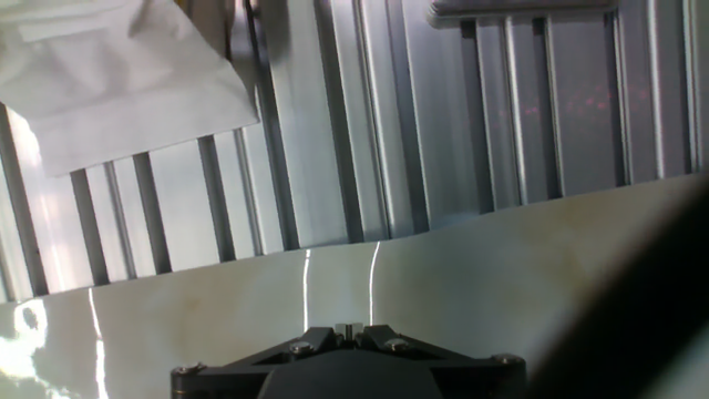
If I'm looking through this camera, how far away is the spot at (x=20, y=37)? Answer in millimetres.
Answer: 249 mm
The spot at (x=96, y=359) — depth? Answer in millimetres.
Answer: 315 mm
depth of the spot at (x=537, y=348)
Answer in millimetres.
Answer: 304 mm
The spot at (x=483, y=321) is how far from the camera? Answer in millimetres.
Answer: 302 mm
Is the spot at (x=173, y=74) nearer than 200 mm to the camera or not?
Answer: no
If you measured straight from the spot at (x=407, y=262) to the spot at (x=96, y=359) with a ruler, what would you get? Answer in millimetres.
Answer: 204 mm
